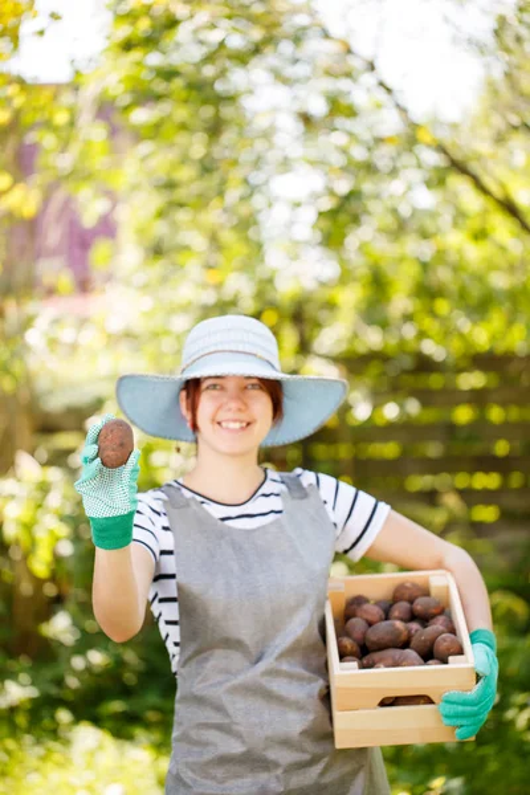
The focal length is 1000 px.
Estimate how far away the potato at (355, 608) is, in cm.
212.5
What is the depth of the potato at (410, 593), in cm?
212.7
